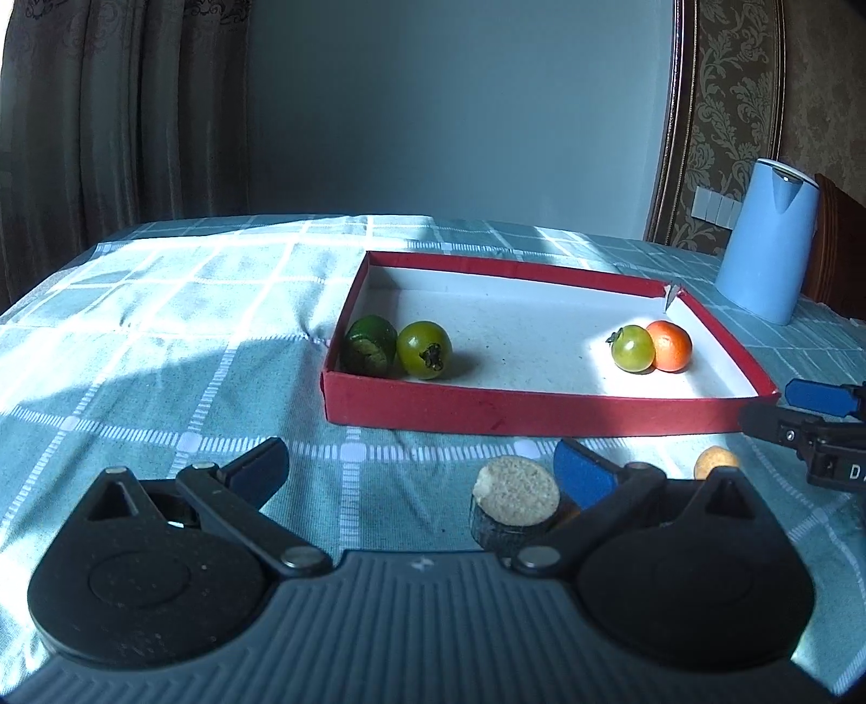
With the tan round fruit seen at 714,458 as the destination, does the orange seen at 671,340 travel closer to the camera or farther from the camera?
closer
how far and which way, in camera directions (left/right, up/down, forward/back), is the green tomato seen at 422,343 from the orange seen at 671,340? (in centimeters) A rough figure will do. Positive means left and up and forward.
(19, 0, -4)
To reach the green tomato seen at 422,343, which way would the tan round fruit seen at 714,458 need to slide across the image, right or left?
left
